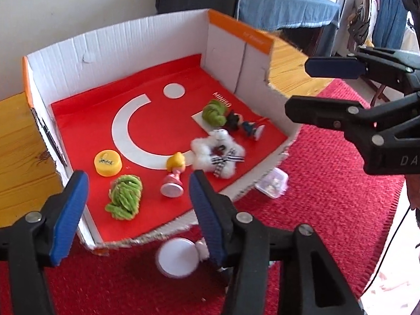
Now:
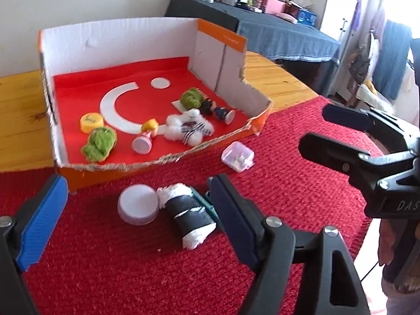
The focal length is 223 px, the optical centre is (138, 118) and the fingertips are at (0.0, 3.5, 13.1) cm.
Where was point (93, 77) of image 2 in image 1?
[97, 96]
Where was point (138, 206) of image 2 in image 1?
[178, 263]
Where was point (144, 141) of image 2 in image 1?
[174, 187]
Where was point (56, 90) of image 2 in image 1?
[57, 119]
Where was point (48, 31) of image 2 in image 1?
[34, 56]
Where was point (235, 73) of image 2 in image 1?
[260, 76]
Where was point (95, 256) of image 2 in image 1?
out of view
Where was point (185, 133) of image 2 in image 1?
[216, 165]
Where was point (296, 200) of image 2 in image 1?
[327, 218]
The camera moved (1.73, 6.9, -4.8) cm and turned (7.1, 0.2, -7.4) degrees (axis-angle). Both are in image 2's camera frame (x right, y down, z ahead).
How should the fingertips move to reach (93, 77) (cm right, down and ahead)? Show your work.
Match in image 1: (97, 96)
Lens distortion: small
With the camera's turn undone = (97, 96) rotated by (-7.1, -0.2, 7.4) degrees = (98, 119)
Shift in y = 119 − 77 = 42 px
Pixels from centre = 119 − 118 = 1 px
Depth = (focal length × move down − pixels from centre × move ahead) / shift = (223 × 6.9 − 1 × (-4.8)) / 42 = (1538.7 − (-4.8)) / 42 = 1543.5 / 42 = 36.8 cm
Right of the camera ≈ -7.5 cm
Down from the camera ≈ -6.9 cm
From the fingertips = (right, down, depth) − fingertips = (-7.5, -6.9, 36.8) − (0.0, 3.5, 13.1) = (-7.5, -10.4, 23.7) cm
Between the fingers? no
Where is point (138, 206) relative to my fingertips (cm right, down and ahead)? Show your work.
Match in image 1: (178, 263)
Lens distortion: too large to triangulate
Depth by eye ≈ 19.3 cm
Right of the camera ≈ 0.0 cm
Down from the camera ≈ 8.1 cm
From the fingertips = (right, down, depth) − fingertips = (0.0, 8.1, 19.3) − (0.0, 3.5, 13.1) = (0.0, 4.6, 6.2) cm
Between the fingers? no
